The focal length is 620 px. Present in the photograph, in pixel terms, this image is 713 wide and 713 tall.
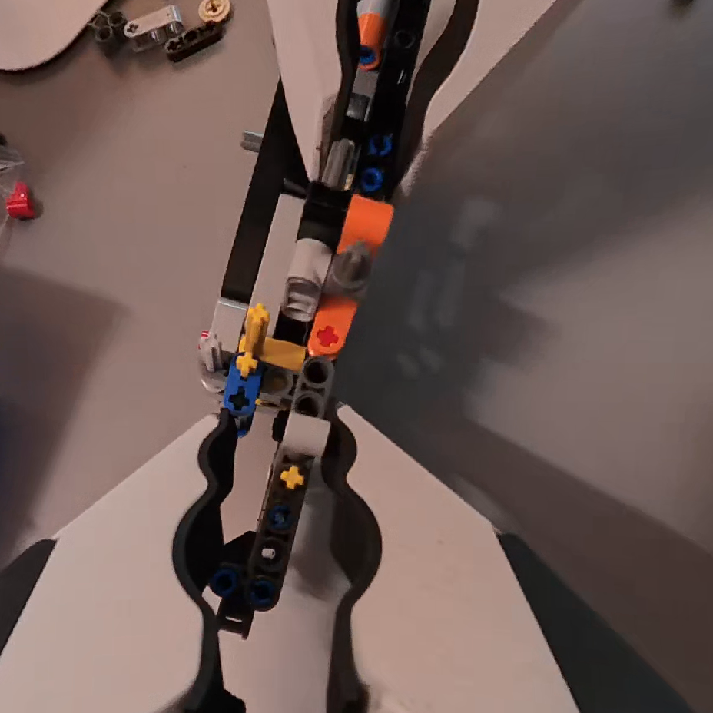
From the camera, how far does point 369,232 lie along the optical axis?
124 mm

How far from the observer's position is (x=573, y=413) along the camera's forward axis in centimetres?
20.8

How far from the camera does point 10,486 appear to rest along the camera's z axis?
0.209m

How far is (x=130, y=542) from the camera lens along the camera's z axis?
0.085 m

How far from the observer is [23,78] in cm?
27.7

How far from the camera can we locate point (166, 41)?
0.275 metres

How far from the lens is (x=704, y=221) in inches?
9.08

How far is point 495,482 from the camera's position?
20.1cm
